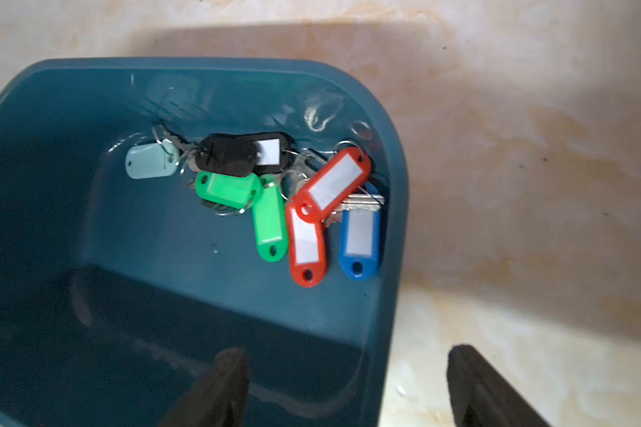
lateral and vertical gripper move to the keys @ column 274, row 195: 1.7 inches left and 0.4 inches up
